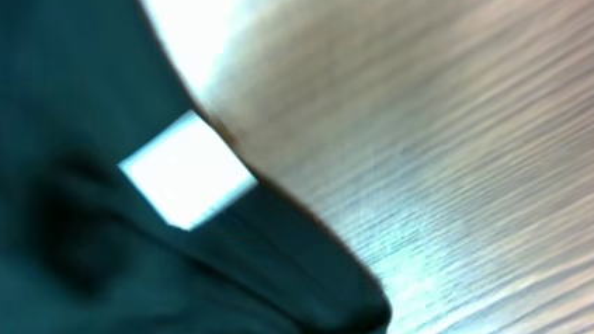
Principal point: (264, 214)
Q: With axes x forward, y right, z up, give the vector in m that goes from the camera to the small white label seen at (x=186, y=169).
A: (0.150, -0.026, 0.015)
